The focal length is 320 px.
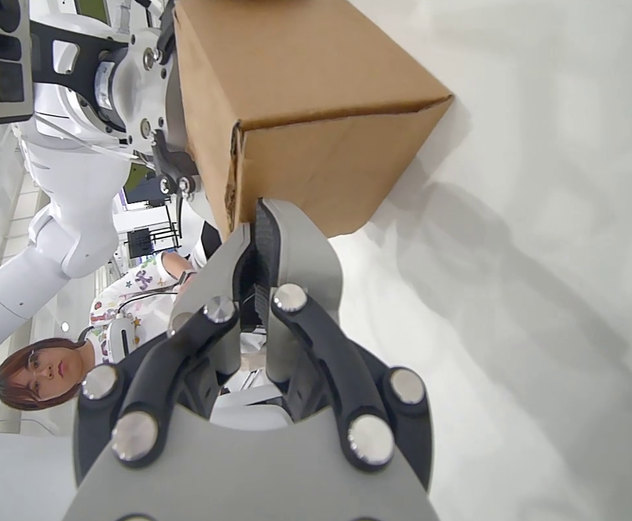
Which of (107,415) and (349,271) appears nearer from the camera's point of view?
(107,415)

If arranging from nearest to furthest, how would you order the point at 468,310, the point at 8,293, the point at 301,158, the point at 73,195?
the point at 301,158
the point at 468,310
the point at 73,195
the point at 8,293

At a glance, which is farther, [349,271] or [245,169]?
[349,271]

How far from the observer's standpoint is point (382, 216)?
16.8cm

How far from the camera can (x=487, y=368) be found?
0.14 m

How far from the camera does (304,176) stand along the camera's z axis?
11.2 cm

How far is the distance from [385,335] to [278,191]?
0.415 ft

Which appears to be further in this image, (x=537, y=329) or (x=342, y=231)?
(x=342, y=231)

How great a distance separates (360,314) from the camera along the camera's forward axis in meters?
0.22

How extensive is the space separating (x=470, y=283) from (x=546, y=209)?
0.141 feet

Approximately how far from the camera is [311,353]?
77 millimetres

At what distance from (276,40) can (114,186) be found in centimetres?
33.3

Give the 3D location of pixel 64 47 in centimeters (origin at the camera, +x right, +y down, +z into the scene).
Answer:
(-15.4, -13.0, 14.9)

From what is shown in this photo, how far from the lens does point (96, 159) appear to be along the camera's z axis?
28.6 cm

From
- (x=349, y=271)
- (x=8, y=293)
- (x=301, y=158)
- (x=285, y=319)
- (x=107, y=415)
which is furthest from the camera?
(x=8, y=293)

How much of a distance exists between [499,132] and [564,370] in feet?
0.26

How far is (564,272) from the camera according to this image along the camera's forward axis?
0.10 metres

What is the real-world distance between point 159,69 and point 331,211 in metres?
0.12

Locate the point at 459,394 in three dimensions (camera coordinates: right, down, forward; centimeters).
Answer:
(6.6, 6.2, 16.0)

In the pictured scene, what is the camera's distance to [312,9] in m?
0.12

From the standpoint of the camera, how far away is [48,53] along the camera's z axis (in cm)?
13.7

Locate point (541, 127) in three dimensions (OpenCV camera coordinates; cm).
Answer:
(6.5, -3.8, 9.2)

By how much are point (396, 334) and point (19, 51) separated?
23.3 centimetres
